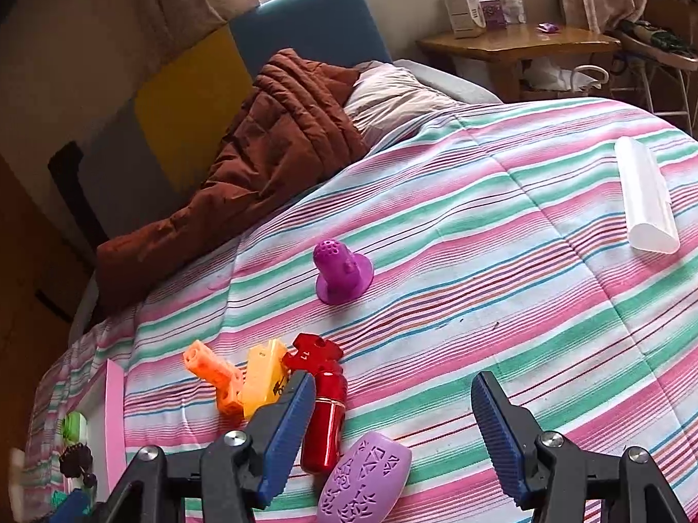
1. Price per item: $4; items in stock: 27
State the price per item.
$4 per item
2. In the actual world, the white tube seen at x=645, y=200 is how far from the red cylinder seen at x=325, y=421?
about 0.304 meters
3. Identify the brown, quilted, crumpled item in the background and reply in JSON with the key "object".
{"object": "blanket"}
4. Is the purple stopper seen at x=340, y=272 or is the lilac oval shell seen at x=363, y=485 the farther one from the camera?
the purple stopper
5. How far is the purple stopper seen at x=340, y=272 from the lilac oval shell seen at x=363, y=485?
about 0.166 meters
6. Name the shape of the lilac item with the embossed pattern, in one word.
Oval
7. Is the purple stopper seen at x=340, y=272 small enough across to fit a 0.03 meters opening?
no
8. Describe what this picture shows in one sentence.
A gripper's two jaws reach over a striped cloth scattered with small colourful objects, with a cushioned seat, a brown blanket and a wooden table in the background.
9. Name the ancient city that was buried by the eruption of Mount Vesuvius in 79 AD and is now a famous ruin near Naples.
The city was Pompeii.
